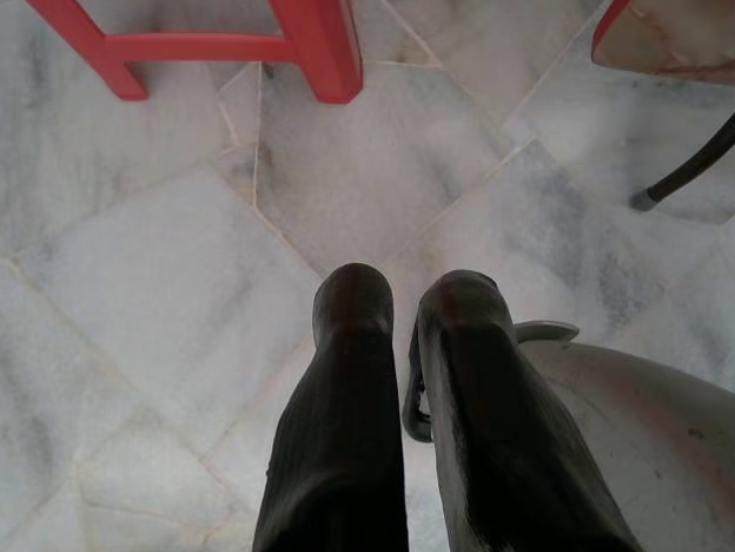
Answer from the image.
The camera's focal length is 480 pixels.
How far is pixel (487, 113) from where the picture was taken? 0.64m
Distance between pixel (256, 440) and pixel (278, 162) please 0.38m
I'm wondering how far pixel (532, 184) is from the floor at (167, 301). 0.52m
